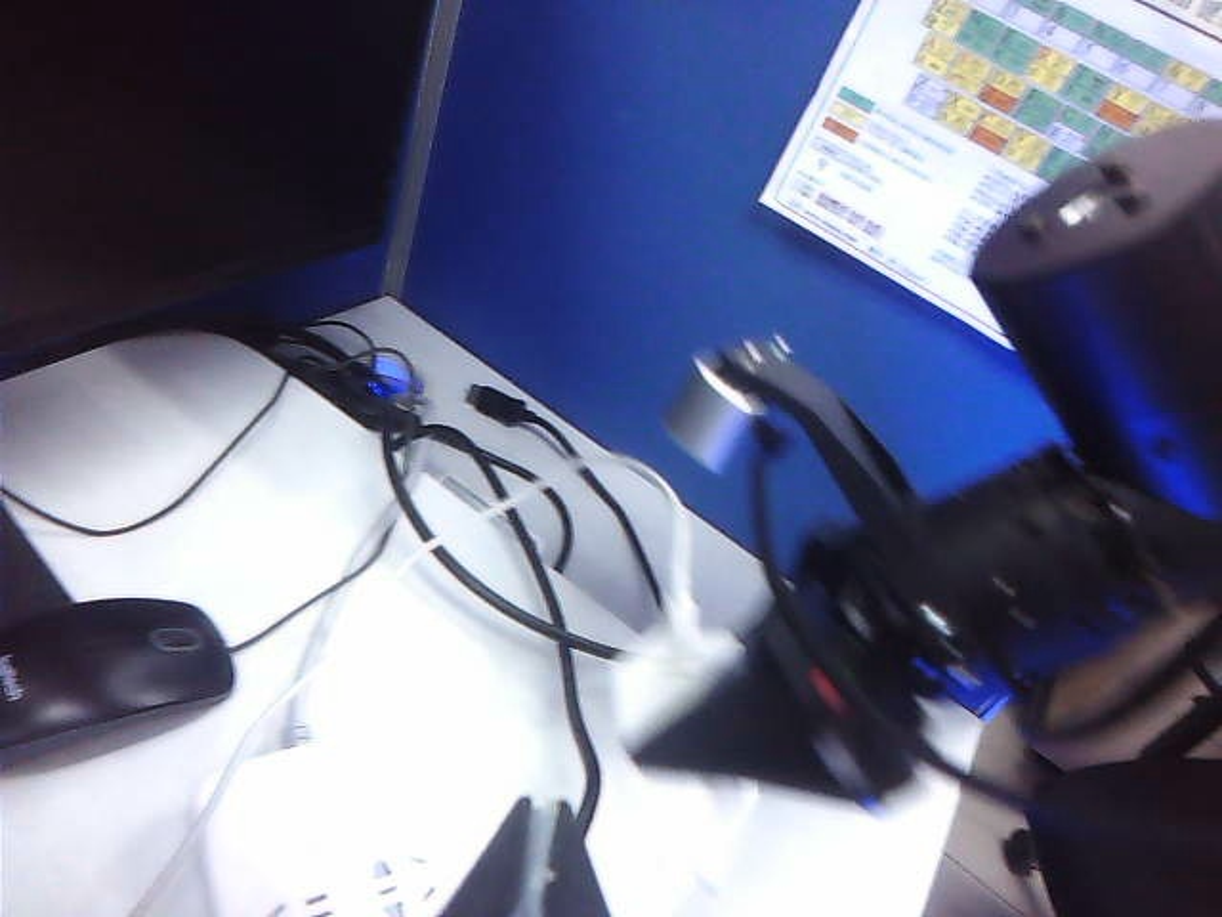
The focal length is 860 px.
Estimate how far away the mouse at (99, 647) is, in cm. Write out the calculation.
Physical span ~ 5.5 cm
Opposite edges: (87, 602), (121, 725)
Apparent span = sqrt((121 - 87)**2 + (725 - 602)**2) = 128 px
Depth = focal length * physical span / apparent span = 860 * 5.5 / 128 = 37.0 cm
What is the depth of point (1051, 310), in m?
0.201
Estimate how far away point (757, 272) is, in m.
0.556
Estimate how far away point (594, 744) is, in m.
0.439
